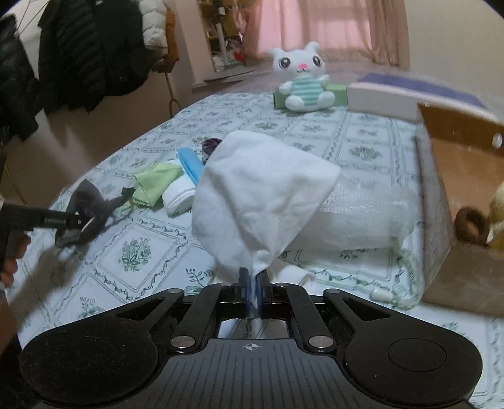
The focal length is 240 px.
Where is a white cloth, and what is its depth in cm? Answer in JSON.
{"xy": [260, 189], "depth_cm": 13.7}
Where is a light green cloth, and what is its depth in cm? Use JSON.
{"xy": [153, 181], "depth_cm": 28.1}
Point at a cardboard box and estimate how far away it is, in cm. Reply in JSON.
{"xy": [338, 90], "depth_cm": 46.1}
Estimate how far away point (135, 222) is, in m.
0.27
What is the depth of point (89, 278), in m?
0.21
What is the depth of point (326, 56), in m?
1.56
